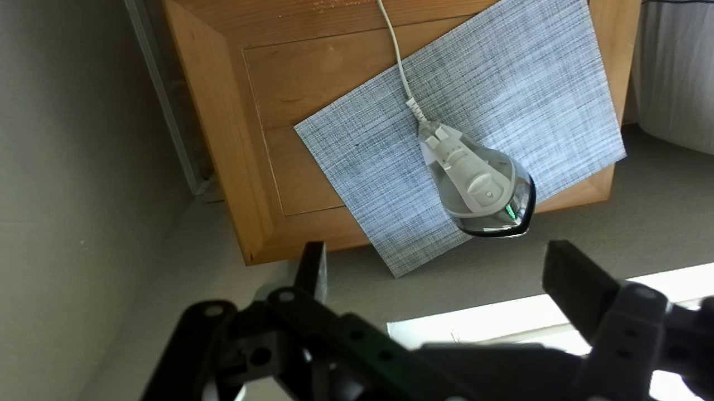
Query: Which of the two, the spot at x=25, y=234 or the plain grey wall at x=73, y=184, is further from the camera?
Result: plain grey wall at x=73, y=184
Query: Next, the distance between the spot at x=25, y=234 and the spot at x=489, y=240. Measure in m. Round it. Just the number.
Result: 0.76
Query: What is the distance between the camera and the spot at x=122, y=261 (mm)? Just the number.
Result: 852
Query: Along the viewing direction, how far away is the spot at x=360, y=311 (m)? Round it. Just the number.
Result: 0.68
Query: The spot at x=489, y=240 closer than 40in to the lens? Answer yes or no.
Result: Yes
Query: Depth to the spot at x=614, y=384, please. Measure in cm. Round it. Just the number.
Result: 7
